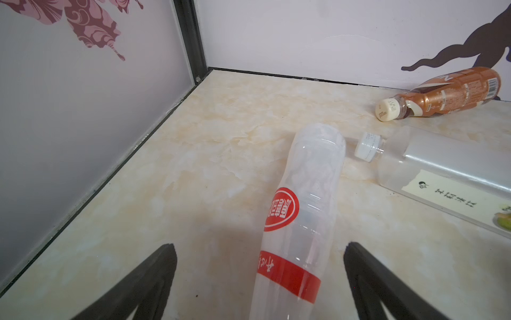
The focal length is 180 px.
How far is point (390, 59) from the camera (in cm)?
36.7
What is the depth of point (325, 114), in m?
0.30
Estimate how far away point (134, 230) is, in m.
0.18
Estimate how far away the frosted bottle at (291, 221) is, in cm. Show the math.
True span ≈ 5.4 cm
Edges: (266, 218), (333, 228)
Span in the image = √((333 - 266)² + (228 - 218)²) = 68 px
Distance from the camera = focal length · true span / span in the image = 180 · 5.4 / 68 = 14.3 cm
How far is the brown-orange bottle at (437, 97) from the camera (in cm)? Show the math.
True span ≈ 5.4 cm
Edges: (433, 78), (442, 114)
Span in the image = √((442 - 433)² + (114 - 78)²) = 37 px
Distance from the camera = focal length · true span / span in the image = 180 · 5.4 / 37 = 26.3 cm
